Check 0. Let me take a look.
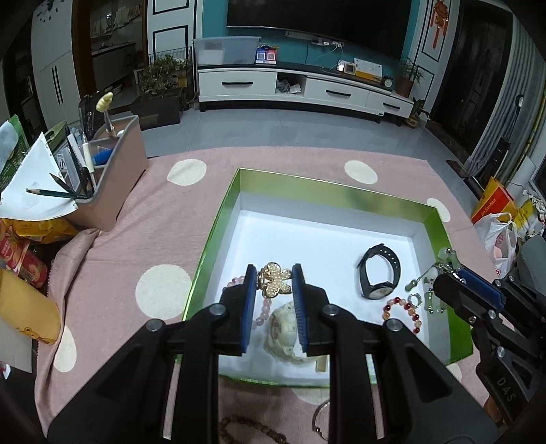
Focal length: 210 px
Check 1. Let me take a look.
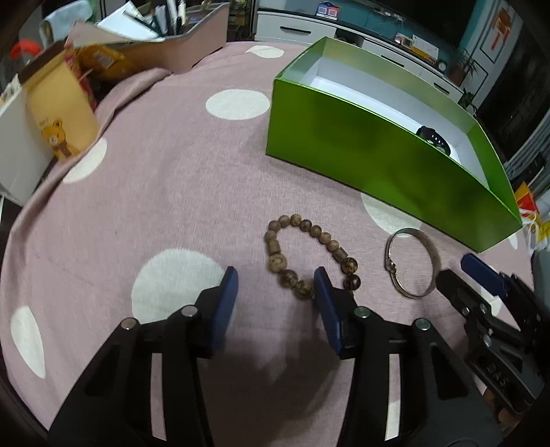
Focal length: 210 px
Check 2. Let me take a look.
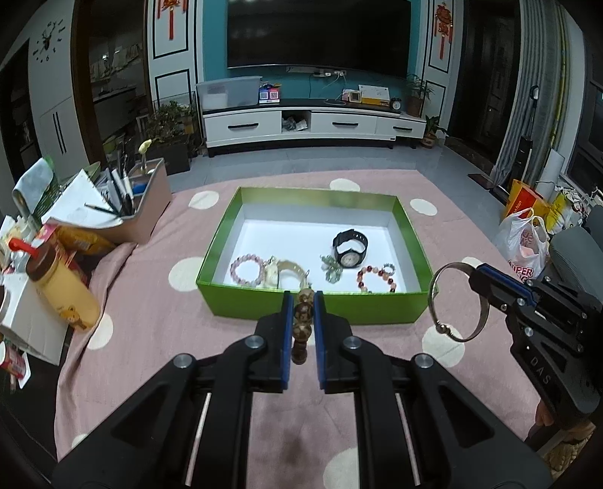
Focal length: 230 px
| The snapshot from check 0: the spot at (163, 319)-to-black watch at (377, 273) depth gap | 58 millimetres |
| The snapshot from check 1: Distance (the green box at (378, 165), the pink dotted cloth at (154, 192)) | 172 millimetres |
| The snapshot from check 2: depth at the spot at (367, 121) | 1741 millimetres |
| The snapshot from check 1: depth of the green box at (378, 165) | 140 millimetres |
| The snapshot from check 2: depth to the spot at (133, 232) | 343 millimetres |
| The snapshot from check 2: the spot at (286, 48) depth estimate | 1389 millimetres |
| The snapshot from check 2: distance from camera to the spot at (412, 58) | 1564 millimetres |
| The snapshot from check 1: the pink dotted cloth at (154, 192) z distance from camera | 146 millimetres |
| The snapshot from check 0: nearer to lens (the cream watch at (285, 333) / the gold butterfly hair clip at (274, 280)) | the gold butterfly hair clip |
